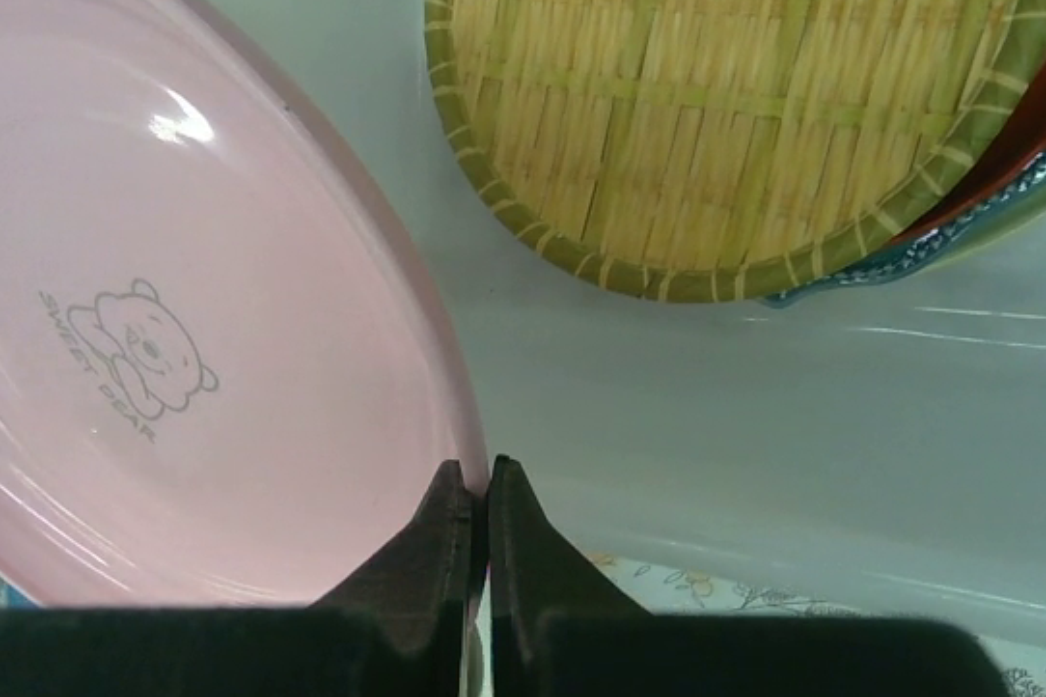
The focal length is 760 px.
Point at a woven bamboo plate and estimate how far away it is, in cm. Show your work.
Pixel: (722, 80)
Opposite edges: (439, 104), (1016, 104)
Span in the image = 1016 - 439 = 577 px
True span ~ 16.5 cm
Depth = focal length * true span / span in the image = 760 * 16.5 / 577 = 21.7 cm
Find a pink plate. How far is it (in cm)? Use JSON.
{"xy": [163, 292], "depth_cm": 16.7}
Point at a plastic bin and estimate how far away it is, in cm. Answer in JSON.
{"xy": [742, 408], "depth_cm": 29.2}
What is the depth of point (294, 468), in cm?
17.8
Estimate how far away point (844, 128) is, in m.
0.212
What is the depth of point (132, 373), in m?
0.188
